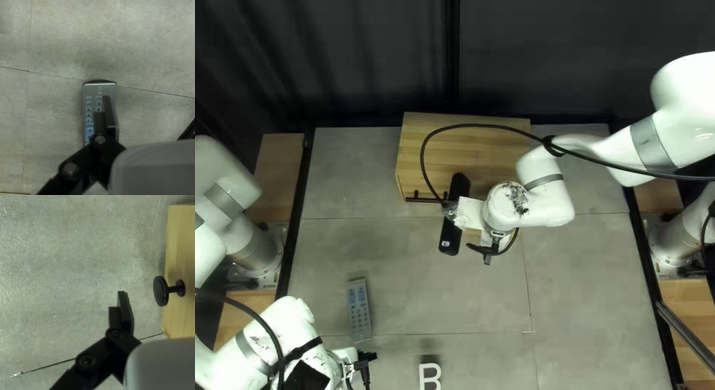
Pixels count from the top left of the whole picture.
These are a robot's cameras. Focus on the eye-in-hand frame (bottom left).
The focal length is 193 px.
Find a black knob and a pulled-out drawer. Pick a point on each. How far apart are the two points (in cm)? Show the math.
Black knob: at (160, 290), depth ~ 18.5 cm
Pulled-out drawer: at (188, 242), depth ~ 16.9 cm
Offset across the image ~ 4.7 cm
Depth offset = 18.5 - 16.9 = 1.6 cm
Total distance = sqrt(offset across the image**2 + depth offset**2) = sqrt(4.7**2 + 1.6**2) = 5.0 cm
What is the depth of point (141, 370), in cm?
7.0
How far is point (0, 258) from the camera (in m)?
0.196
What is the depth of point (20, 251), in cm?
19.7
